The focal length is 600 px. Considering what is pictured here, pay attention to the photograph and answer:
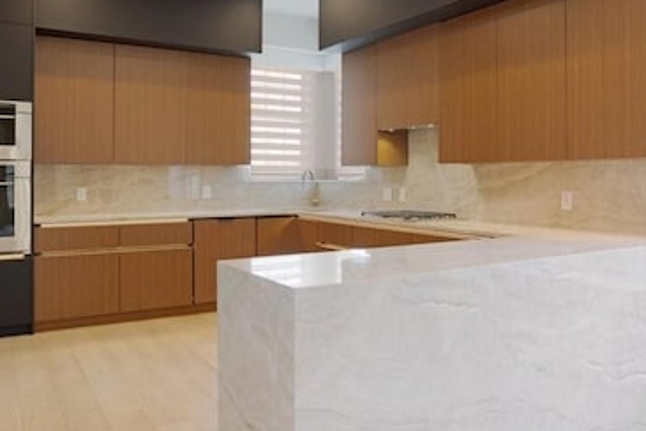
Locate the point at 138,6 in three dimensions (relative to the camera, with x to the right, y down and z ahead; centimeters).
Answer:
(-147, -166, 463)

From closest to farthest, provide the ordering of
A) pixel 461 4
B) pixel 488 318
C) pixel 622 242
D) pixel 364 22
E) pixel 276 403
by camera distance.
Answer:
pixel 276 403 → pixel 488 318 → pixel 622 242 → pixel 461 4 → pixel 364 22

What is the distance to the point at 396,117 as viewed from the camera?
180 inches

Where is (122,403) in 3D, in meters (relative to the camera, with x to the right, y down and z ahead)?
(-1.03, 0.96, 3.12)

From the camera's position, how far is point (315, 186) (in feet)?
20.3

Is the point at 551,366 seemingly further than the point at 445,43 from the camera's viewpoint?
No

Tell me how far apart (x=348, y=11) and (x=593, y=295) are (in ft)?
9.86

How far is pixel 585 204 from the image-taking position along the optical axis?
3.55 m

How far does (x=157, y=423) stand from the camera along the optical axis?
2885 millimetres

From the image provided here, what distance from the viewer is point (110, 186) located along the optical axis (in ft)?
16.8

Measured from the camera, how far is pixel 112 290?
461 centimetres

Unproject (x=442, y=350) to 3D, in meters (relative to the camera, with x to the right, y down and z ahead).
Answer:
(0.41, 0.46, 2.06)

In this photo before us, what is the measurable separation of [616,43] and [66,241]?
3.84 metres

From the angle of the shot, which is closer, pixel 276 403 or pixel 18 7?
pixel 276 403

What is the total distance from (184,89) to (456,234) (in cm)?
279

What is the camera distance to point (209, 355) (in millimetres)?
3917

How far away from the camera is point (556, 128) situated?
129 inches

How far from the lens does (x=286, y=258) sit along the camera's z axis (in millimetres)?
2281

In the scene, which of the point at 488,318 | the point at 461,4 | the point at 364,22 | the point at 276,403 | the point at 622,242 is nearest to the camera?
the point at 276,403

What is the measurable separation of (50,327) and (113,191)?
125cm

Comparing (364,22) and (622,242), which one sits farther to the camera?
(364,22)

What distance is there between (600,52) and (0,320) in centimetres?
418

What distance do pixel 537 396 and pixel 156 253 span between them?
3259 millimetres
